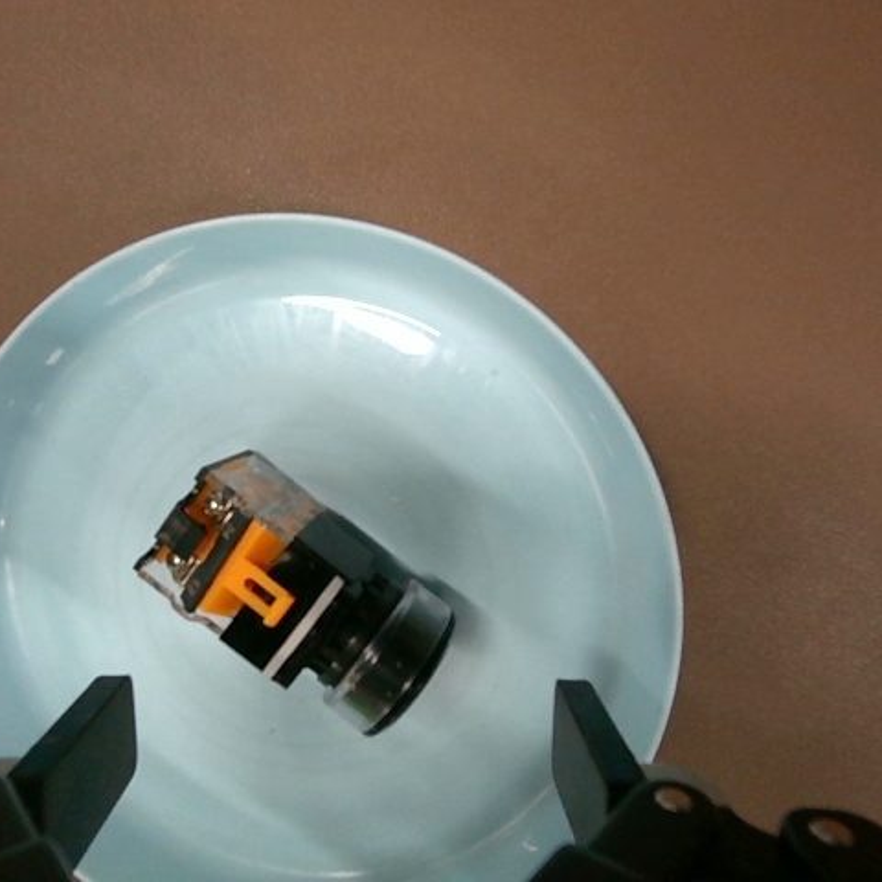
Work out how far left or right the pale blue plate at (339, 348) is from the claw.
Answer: 0.002m left.
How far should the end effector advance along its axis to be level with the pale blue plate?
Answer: 0.020m.
